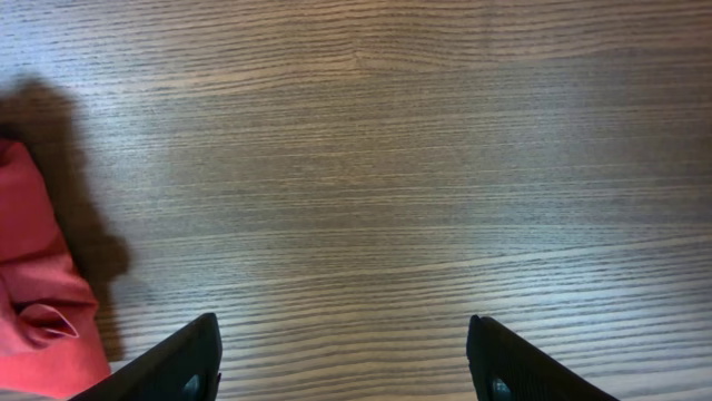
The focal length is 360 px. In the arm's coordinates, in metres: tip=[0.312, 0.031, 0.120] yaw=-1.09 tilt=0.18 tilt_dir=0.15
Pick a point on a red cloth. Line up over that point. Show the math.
Red cloth: pixel (52, 360)
Spot straight below the gripper: (340, 202)
Error right in the image: about -0.171 m
Error up in the image: about -0.087 m
Image right, in the arm's axes = (cos(yaw), sin(yaw)) = (cos(-1.09), sin(-1.09)) = (0.462, -0.887)
Image up, in the arm's axes = (-sin(yaw), cos(yaw)) = (0.887, 0.462)
Move = error right * image right + error up * image up = -0.171 * (0.462, -0.887) + (-0.087) * (0.887, 0.462) = (-0.156, 0.111) m
Target = tip + move = (0.312, 0.031) + (-0.156, 0.111) = (0.156, 0.142) m
Length of the move = sqrt((-0.156)^2 + 0.111^2) = 0.191 m
Lined up before the move (within 0.02 m)? 0.191 >= 0.02, so no
